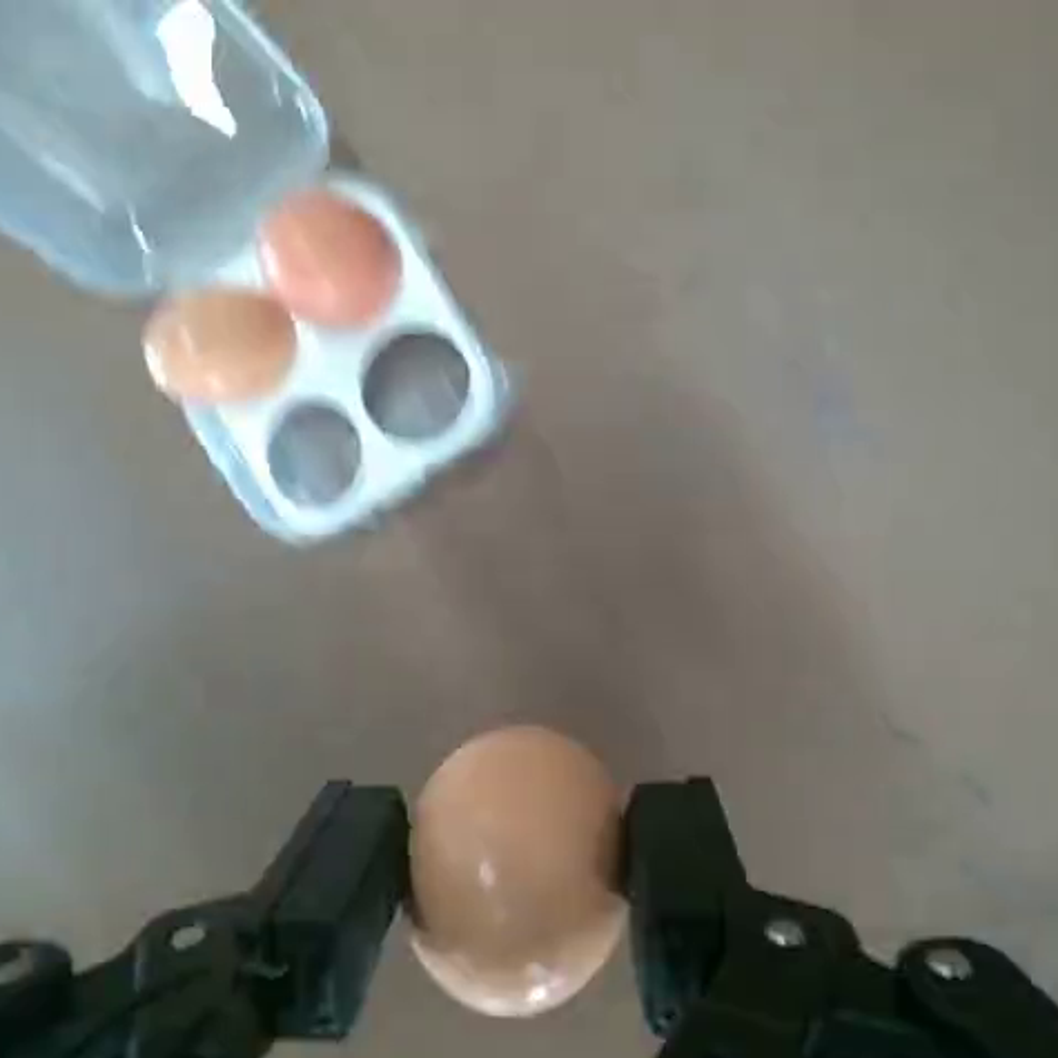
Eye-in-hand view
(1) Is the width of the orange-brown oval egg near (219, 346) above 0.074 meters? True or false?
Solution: False
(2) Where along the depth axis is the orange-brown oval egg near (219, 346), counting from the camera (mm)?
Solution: 281 millimeters
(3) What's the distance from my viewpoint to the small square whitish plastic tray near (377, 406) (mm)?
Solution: 310 millimeters
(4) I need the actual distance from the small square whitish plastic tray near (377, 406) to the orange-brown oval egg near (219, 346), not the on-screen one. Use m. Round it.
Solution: 0.06 meters
